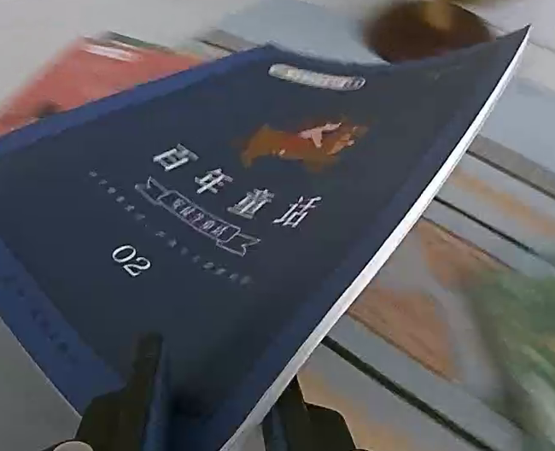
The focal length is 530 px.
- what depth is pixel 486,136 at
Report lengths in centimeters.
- 38.1 cm
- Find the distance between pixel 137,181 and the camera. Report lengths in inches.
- 7.2 in
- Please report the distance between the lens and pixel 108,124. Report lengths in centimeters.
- 21.0 cm
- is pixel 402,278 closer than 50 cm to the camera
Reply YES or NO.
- YES
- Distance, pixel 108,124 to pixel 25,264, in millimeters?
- 83 mm
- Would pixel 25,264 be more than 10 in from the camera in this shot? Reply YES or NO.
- NO
